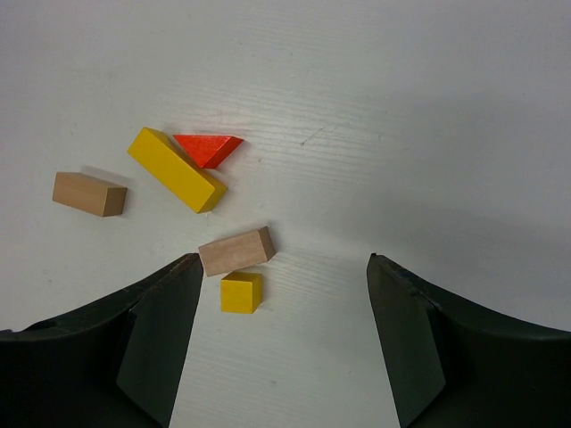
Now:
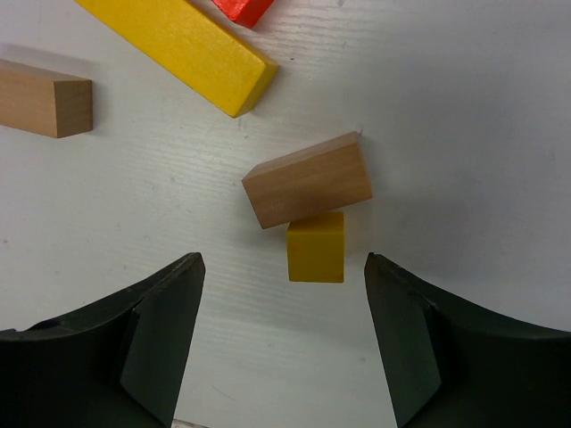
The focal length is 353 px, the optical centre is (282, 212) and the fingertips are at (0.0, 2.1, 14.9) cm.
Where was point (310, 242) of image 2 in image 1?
[233, 286]
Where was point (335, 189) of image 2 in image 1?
[248, 255]
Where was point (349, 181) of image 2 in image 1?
[256, 250]
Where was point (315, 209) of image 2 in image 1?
[238, 266]
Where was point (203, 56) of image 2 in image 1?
[185, 181]
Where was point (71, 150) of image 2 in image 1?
[107, 225]
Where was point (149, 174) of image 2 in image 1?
[149, 243]
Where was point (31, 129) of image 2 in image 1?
[89, 211]
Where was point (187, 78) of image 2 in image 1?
[176, 191]
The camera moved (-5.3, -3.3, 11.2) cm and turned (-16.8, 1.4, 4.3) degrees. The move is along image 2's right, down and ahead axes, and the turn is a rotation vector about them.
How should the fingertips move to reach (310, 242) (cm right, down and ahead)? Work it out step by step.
Match in image 1: (233, 286)
Lens distortion: small
With the camera's turn undone = (233, 286) rotated by (16.8, -1.4, -4.3) degrees = (227, 185)
Disparity in x = 227 - 310 = -83 px
Pixels from centre = 227 - 282 = -55 px
Depth = (focal length * move right - pixels from centre * move ahead) / disparity = (353 * (-5.3) - (-55) * 11.2) / (-83) = (-1870.9 - (-616)) / (-83) = -1254.9 / (-83) = 15.1 cm
Right of the camera = (x - centre x) * depth / focal length = (310 - 282) * 15.1 / 353 = 1.2 cm
Down from the camera = (y - centre y) * depth / focal length = (242 - 212) * 15.1 / 353 = 1.3 cm
Offset = (right, down, depth) - fingertips = (1.2, 1.3, 15.1) - (0.0, 2.1, 14.9) = (1.2, -0.8, 0.2) cm
Would closing now pinch that exact spot? maybe
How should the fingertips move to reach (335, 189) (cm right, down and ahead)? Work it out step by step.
Match in image 1: (248, 255)
Lens distortion: small
With the camera's turn undone = (248, 255) rotated by (16.8, -1.4, -4.3) degrees = (238, 154)
Disparity in x = 238 - 335 = -97 px
Pixels from centre = 238 - 282 = -44 px
Depth = (focal length * move right - pixels from centre * move ahead) / disparity = (353 * (-5.3) - (-44) * 11.2) / (-97) = (-1870.9 - (-492.8)) / (-97) = -1378.1 / (-97) = 14.2 cm
Right of the camera = (x - centre x) * depth / focal length = (335 - 282) * 14.2 / 353 = 2.1 cm
Down from the camera = (y - centre y) * depth / focal length = (189 - 212) * 14.2 / 353 = -0.9 cm
Offset = (right, down, depth) - fingertips = (2.1, -0.9, 14.2) - (0.0, 2.1, 14.9) = (2.1, -3.0, -0.7) cm
Would closing now pinch that exact spot? no
